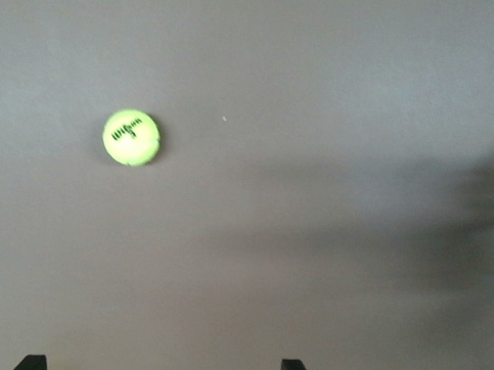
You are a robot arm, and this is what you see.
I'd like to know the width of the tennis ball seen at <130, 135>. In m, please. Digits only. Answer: 0.068
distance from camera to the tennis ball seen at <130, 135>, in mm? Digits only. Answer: 468
